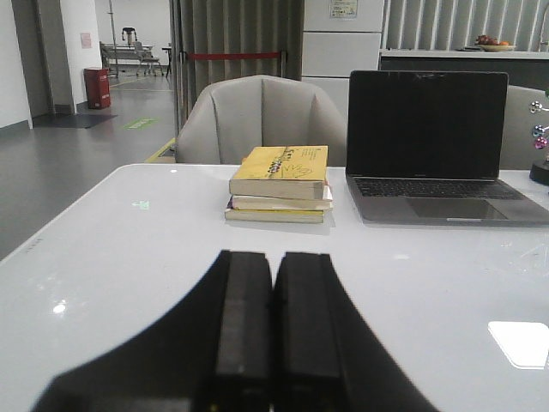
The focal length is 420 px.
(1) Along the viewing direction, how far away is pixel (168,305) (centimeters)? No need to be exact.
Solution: It's about 44 cm away.
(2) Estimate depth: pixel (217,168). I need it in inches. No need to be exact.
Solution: Depth: 35 in.
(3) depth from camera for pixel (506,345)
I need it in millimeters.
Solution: Close to 395 mm.
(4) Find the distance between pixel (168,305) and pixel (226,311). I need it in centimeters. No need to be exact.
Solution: Around 38 cm.
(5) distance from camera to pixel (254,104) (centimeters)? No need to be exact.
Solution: The depth is 118 cm.
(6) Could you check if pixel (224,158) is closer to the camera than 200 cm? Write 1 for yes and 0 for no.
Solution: 1
